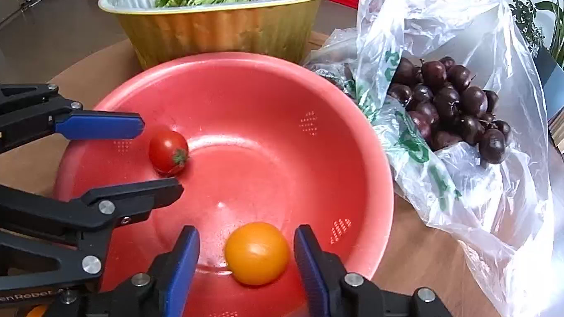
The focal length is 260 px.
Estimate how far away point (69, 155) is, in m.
0.133
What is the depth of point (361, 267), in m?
0.098
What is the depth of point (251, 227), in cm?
13.7
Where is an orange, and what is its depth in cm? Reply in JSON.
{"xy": [256, 253], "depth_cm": 12.7}
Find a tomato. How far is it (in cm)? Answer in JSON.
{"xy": [168, 152], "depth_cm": 16.5}
